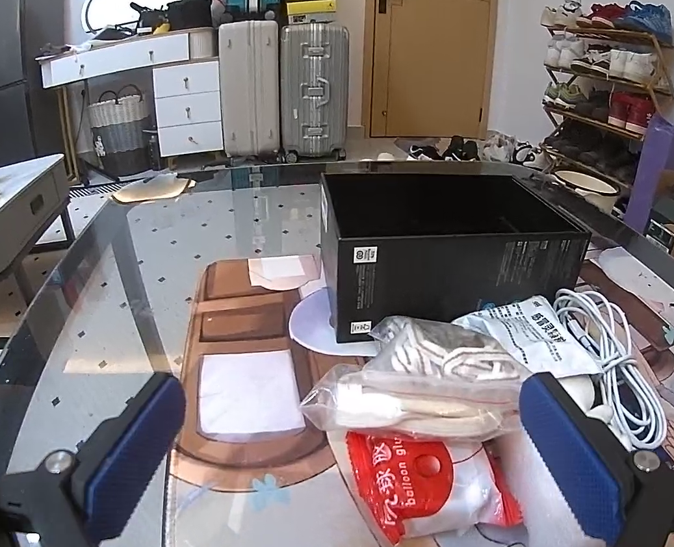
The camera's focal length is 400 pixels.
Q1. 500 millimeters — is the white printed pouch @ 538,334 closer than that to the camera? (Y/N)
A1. Y

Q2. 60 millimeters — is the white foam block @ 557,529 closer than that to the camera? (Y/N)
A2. N

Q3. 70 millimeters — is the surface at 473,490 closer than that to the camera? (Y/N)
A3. N

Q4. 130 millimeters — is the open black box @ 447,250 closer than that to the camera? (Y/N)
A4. N

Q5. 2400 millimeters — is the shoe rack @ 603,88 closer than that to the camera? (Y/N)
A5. Y

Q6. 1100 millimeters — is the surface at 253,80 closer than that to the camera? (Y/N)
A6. N

